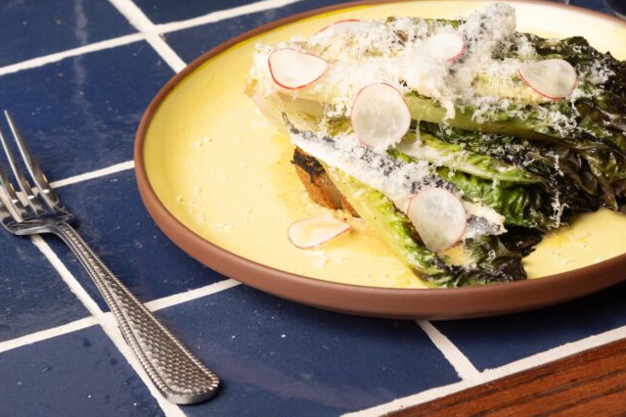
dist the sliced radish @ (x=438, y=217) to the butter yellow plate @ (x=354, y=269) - 38 millimeters
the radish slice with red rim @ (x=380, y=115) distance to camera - 962 millimeters
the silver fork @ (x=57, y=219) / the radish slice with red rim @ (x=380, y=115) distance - 150 millimeters
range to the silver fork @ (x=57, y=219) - 1006 millimeters
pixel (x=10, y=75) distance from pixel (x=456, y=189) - 285 millimeters
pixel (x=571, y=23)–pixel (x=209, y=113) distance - 172 millimeters
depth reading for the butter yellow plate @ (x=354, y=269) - 938 millimeters
